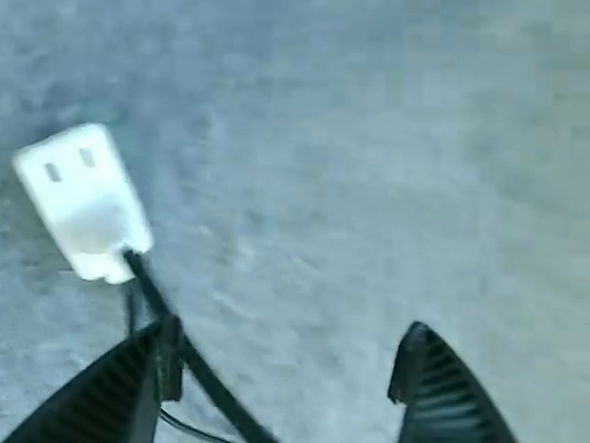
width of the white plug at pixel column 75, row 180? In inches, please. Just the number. 1.3
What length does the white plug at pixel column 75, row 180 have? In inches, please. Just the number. 2.3
